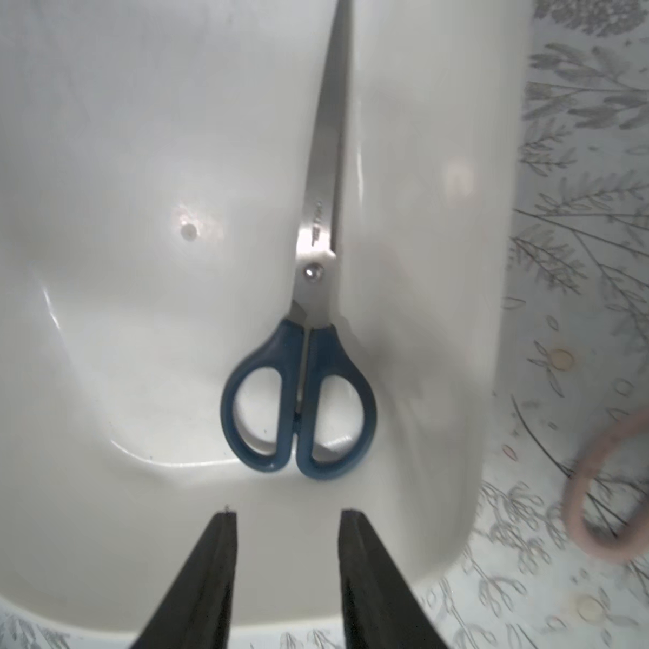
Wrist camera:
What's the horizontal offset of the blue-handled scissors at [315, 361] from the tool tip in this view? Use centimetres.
Right: 1.1cm

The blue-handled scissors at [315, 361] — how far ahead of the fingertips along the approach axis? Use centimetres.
Approx. 6.4cm

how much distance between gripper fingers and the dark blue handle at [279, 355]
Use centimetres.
Approx. 6.5cm

